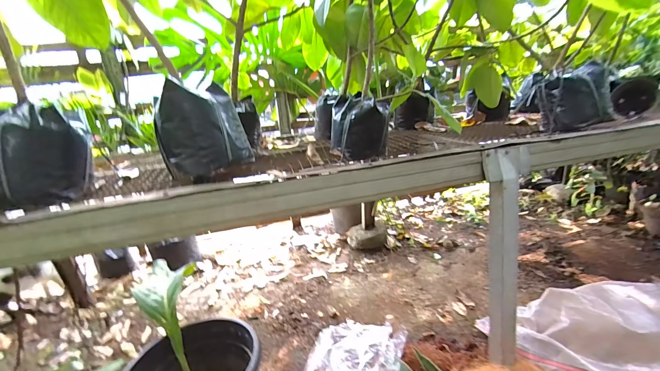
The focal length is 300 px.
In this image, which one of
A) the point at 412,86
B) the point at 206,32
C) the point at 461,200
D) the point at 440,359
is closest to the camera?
the point at 412,86

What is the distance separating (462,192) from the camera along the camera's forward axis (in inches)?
93.87

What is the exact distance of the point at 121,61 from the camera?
148.2 cm

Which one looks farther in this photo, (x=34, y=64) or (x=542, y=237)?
(x=542, y=237)

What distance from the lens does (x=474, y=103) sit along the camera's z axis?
1300 mm

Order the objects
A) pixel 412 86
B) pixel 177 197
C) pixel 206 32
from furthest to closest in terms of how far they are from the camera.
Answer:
pixel 206 32, pixel 412 86, pixel 177 197

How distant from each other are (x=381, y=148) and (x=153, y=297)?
0.804 metres

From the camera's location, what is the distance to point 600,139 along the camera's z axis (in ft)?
2.532

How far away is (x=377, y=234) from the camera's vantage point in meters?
1.662

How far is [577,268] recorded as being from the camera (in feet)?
4.384

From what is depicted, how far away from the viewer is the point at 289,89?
1.730 m

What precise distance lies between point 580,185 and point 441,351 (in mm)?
1484

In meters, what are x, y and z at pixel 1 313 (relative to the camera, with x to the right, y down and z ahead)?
(-1.462, 0.569, 1.324)

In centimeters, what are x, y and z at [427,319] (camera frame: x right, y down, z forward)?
(37.5, 51.4, 114.5)

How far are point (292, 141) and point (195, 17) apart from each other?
63.4cm

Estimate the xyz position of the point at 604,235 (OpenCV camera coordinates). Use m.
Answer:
(1.471, 0.266, 1.595)

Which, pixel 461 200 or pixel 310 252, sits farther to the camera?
pixel 461 200

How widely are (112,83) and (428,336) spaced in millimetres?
1850

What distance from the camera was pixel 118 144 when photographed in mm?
1552

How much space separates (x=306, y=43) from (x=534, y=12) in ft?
3.504

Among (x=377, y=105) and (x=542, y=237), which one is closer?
(x=377, y=105)

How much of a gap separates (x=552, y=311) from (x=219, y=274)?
1444mm

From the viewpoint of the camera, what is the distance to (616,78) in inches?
58.30
